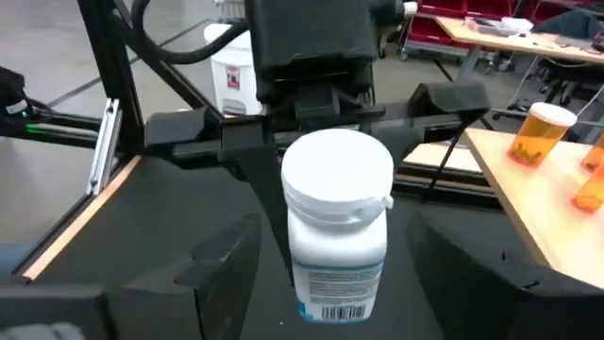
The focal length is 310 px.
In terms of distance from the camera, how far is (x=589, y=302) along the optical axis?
0.147 feet

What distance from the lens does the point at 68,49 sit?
3.038 metres

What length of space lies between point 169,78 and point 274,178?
0.375 meters

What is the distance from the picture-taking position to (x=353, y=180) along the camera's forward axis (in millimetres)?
104

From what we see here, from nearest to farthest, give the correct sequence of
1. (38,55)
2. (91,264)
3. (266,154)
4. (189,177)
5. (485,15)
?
(266,154), (91,264), (189,177), (38,55), (485,15)

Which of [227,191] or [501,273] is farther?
[227,191]

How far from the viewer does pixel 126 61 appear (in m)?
0.457

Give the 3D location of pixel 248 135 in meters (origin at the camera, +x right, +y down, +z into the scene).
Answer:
(-0.029, -0.019, 0.160)

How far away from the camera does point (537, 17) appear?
11.415 feet

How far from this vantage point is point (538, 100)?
2.923m

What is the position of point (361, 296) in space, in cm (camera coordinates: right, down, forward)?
(2.4, 5.2, 12.6)

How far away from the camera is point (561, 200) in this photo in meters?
0.320

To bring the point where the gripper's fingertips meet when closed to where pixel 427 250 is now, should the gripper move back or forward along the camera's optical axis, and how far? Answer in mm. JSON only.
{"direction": "back", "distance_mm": 20}

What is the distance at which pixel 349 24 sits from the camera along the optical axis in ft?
0.385

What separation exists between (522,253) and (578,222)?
183 millimetres

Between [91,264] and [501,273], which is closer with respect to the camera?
[501,273]

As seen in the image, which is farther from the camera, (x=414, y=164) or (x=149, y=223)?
(x=414, y=164)

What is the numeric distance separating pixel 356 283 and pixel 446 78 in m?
3.983

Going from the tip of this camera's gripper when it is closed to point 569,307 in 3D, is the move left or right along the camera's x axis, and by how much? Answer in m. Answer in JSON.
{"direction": "right", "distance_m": 0.031}

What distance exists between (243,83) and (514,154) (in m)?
2.079

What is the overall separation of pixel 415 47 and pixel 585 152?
13.355ft

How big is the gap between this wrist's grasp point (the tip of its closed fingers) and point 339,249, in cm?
1.0

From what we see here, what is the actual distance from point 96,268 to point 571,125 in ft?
1.881

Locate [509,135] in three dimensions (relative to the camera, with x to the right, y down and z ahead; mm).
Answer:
(291, -51, 428)

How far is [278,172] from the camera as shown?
159 mm

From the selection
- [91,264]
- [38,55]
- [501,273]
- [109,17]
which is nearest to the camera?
[501,273]

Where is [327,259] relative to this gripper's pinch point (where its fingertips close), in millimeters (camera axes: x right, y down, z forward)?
(-2, 14, 3)
